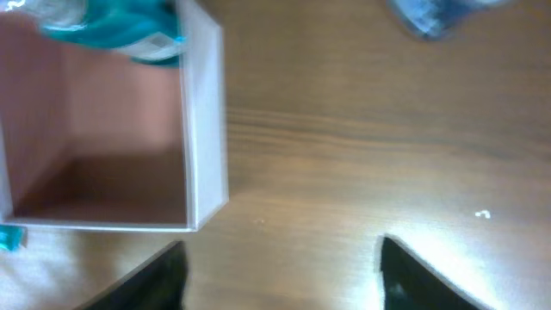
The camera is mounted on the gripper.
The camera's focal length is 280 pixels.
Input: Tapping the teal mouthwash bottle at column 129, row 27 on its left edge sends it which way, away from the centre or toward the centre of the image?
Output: toward the centre
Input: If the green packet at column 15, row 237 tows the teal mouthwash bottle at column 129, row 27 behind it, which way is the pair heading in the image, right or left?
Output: left
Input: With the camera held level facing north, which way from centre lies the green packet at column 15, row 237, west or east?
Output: west
